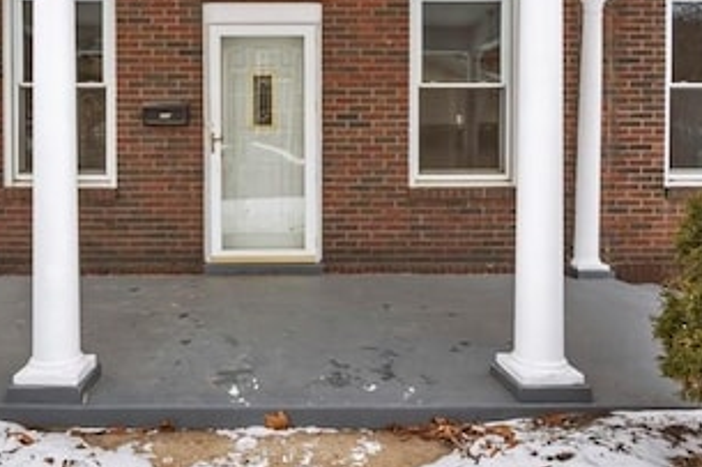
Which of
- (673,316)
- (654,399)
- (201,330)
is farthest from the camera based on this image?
(201,330)

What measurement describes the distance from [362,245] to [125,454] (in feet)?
11.0

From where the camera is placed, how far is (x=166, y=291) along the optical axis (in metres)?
5.06

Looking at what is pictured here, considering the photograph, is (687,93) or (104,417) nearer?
(104,417)

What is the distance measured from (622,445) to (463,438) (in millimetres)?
659

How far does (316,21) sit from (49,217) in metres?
3.33

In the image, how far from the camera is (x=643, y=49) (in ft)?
19.8

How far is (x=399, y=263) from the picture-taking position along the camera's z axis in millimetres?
5951

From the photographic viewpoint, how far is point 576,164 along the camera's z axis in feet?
19.5

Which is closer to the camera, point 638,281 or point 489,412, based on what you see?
point 489,412

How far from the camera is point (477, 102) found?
5.97m

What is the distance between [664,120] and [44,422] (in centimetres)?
560

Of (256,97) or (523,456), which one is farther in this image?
(256,97)

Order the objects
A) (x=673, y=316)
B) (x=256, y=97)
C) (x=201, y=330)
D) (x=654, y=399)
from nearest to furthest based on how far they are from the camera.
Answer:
1. (x=673, y=316)
2. (x=654, y=399)
3. (x=201, y=330)
4. (x=256, y=97)

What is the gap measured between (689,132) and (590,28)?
4.52 ft

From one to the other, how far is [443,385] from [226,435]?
44.4 inches

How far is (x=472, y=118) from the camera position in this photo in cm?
599

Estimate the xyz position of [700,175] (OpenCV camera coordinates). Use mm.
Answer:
(3088, -562, 6297)

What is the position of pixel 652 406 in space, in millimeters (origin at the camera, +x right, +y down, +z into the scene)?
(1411, 804, 3448)

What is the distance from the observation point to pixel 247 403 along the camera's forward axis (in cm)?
316

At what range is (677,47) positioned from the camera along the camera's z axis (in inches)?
240

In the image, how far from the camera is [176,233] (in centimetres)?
562

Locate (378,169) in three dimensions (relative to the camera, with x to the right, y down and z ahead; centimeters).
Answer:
(21, -60, 582)
